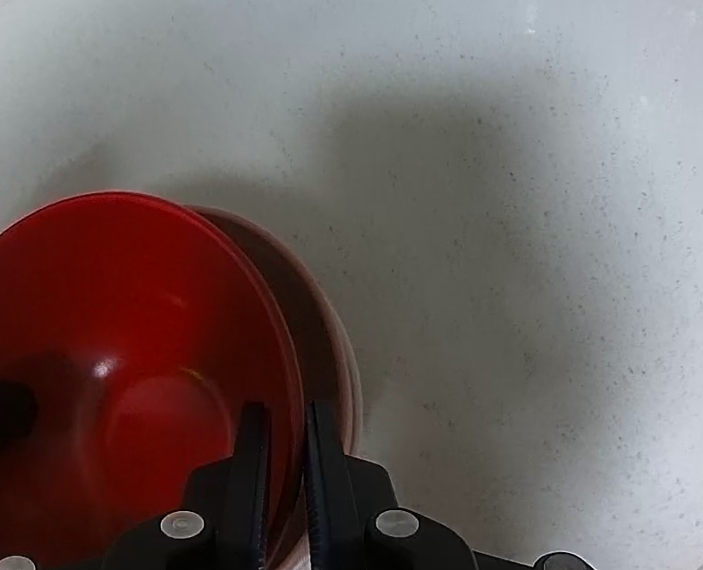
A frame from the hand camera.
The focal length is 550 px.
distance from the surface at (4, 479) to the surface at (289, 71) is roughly 218 mm
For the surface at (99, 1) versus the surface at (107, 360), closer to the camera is the surface at (107, 360).
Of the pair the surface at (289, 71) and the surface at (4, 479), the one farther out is the surface at (289, 71).
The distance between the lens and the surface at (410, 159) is 229 mm.
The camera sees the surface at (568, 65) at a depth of 233 mm.
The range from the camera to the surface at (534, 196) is 215 mm.
